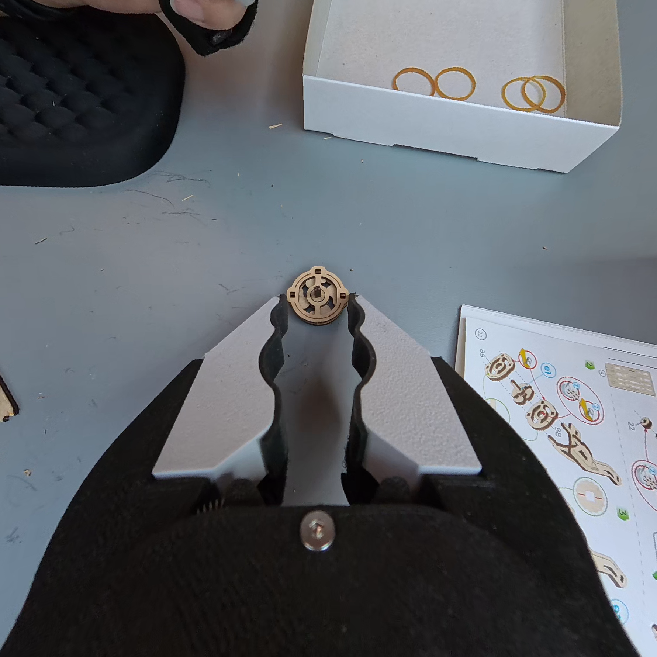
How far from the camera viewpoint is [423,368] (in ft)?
0.30

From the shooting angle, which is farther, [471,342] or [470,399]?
[471,342]

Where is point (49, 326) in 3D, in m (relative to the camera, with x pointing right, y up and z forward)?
(-0.145, 0.001, 0.151)

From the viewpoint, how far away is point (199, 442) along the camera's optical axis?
2.70 inches

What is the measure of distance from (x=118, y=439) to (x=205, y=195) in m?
0.15

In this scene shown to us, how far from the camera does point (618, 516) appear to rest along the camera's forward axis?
5.26 inches

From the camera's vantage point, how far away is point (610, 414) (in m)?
0.15

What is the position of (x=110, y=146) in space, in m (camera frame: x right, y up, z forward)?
(-0.118, 0.099, 0.157)

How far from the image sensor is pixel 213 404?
78mm

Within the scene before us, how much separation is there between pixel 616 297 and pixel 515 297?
0.192ft

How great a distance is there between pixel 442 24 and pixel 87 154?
9.76 inches

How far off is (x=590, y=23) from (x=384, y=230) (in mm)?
192

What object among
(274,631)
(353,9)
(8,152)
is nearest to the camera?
(274,631)

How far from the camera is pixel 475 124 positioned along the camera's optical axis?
16.3 centimetres

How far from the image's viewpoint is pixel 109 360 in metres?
0.15

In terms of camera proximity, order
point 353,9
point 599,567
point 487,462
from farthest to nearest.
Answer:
point 353,9 → point 599,567 → point 487,462

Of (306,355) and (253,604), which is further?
(306,355)

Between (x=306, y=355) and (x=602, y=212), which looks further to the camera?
(x=602, y=212)

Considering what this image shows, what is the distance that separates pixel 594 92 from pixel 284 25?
0.662 feet

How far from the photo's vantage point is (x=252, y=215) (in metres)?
0.17

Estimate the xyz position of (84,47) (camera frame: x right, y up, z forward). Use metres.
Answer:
(-0.141, 0.163, 0.166)

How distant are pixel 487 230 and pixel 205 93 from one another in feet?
0.64

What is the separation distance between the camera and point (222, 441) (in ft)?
0.23
